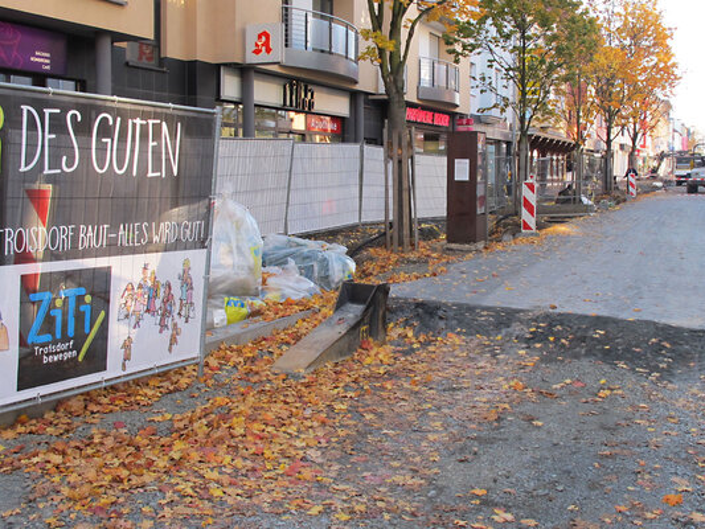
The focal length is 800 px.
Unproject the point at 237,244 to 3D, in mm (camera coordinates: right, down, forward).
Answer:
(-1162, -208, 8231)

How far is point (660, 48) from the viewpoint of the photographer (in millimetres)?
39194

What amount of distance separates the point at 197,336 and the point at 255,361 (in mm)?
851

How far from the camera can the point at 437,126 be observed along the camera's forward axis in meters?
34.8

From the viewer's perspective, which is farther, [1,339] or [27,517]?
[1,339]

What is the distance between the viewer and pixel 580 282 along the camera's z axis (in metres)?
11.0

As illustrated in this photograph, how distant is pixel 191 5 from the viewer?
770 inches

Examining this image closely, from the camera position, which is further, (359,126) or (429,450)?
(359,126)

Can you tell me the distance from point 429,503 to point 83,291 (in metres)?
2.59

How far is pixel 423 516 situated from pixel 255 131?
61.5ft

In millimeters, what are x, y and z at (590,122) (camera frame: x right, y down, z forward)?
(11698, -6992, 38802)

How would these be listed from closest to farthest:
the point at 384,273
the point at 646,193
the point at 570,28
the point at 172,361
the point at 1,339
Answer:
the point at 1,339 < the point at 172,361 < the point at 384,273 < the point at 570,28 < the point at 646,193

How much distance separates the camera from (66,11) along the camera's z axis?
15154 millimetres

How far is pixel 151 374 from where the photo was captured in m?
5.91

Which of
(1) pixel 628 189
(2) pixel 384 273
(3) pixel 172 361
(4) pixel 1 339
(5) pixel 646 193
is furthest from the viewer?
(5) pixel 646 193

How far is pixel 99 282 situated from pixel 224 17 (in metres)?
15.9

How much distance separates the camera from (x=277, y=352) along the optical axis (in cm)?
731

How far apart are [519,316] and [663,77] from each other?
36990 millimetres

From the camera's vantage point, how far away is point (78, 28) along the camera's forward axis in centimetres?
1582

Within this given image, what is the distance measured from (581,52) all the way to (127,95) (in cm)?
1501

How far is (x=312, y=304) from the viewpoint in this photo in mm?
9023

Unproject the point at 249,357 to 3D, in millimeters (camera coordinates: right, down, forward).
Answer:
(-896, 814, 7075)

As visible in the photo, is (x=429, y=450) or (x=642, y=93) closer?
(x=429, y=450)
